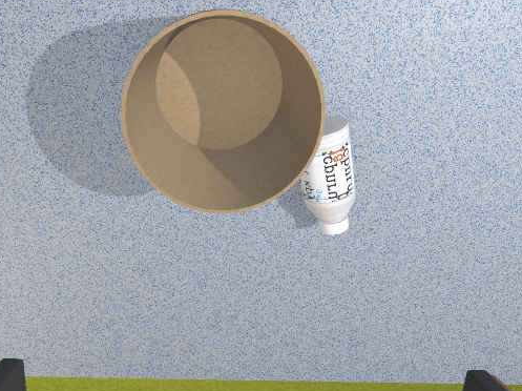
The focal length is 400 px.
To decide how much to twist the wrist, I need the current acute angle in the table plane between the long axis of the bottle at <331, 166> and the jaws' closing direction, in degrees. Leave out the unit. 72
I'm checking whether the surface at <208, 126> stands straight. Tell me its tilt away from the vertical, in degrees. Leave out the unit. 90
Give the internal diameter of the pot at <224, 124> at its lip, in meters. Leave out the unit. 0.13
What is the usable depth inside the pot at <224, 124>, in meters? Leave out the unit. 0.11
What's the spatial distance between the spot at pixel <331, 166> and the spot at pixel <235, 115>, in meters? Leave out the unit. 0.10
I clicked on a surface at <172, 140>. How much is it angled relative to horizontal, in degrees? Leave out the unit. 83
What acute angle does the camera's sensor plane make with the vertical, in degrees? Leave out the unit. 62
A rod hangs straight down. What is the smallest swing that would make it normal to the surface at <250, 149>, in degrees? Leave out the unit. 83
